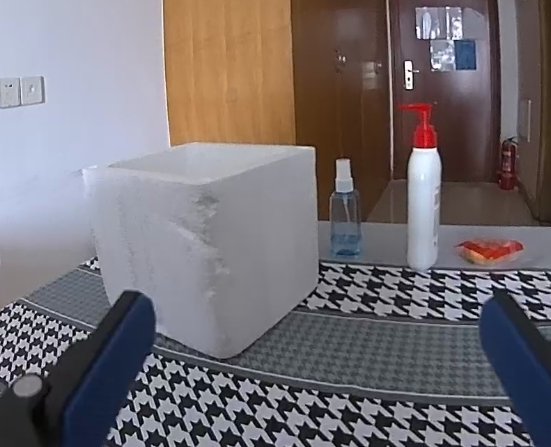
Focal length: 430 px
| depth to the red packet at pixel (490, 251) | 47 cm |
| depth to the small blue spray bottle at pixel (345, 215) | 54 cm |
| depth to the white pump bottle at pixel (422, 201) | 47 cm |
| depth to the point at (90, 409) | 8 cm |
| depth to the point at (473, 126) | 352 cm |
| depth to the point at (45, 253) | 124 cm |
